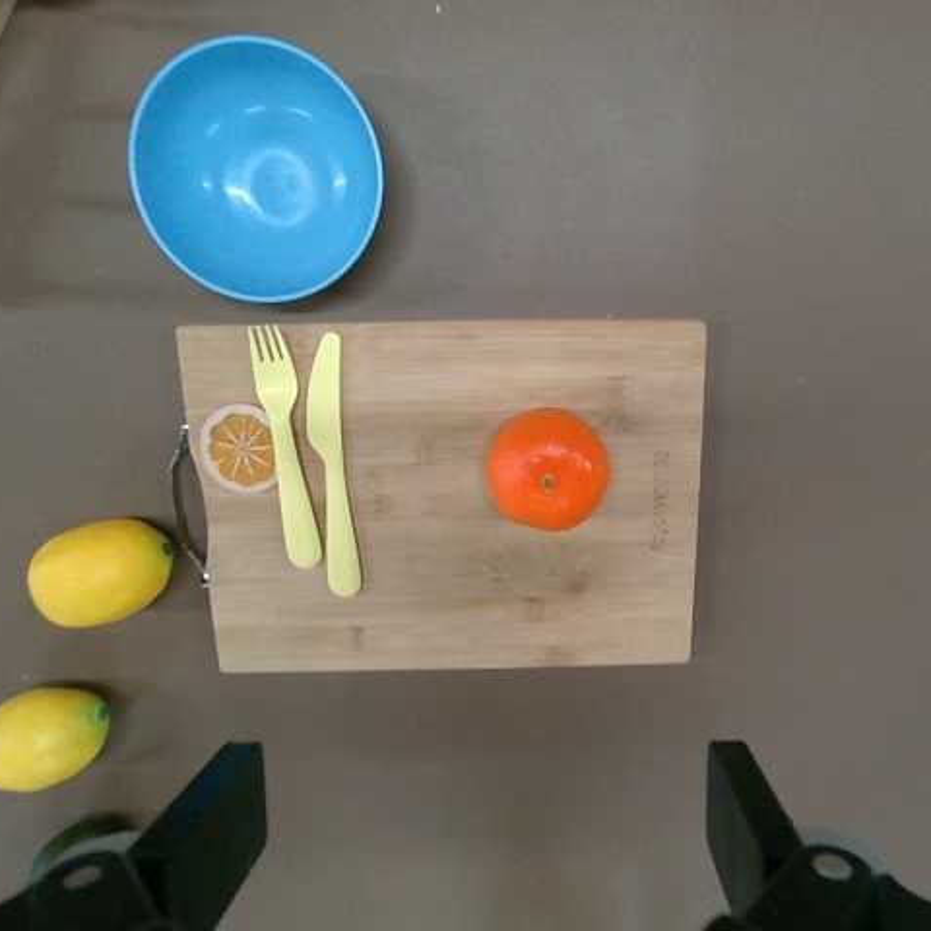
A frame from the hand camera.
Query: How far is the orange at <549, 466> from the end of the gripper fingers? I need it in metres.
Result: about 0.28 metres
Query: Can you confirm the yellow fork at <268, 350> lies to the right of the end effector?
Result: no
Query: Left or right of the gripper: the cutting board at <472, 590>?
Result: left
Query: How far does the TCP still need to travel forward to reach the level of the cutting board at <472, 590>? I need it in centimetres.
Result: about 34 centimetres
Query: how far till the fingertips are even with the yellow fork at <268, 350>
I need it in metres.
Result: about 0.31 metres
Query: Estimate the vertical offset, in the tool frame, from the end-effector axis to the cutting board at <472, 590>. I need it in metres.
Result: down by 0.05 metres
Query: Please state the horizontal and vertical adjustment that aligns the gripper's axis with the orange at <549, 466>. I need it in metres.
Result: right by 0.02 metres / up by 0.04 metres
